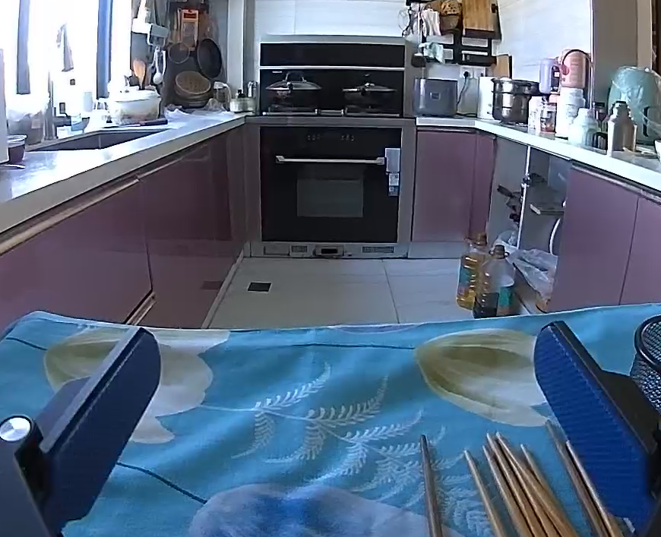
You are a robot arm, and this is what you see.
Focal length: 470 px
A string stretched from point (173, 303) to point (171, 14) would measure 1.93m.
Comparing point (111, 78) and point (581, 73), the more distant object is point (111, 78).
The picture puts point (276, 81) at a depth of 2.64m.
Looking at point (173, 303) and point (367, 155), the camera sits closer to point (173, 303).
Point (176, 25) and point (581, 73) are 2.26m apart.
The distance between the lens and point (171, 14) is 2.39m.
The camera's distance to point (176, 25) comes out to 2.44m.
